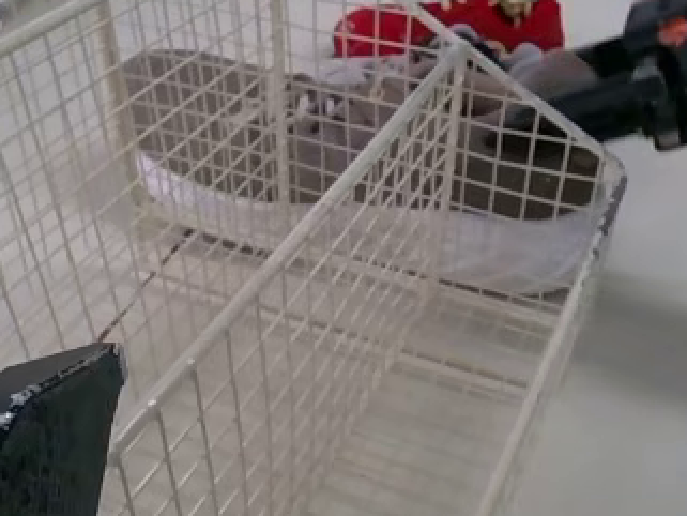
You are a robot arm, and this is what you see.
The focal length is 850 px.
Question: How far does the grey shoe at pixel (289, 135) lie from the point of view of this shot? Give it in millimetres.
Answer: 371

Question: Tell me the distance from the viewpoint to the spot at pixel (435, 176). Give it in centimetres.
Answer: 34.2

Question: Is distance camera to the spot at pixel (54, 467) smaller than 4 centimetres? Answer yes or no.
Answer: no

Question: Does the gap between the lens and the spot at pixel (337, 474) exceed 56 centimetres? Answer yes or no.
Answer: no

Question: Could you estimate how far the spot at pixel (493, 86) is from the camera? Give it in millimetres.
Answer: 322

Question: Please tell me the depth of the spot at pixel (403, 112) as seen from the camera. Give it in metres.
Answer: 0.255

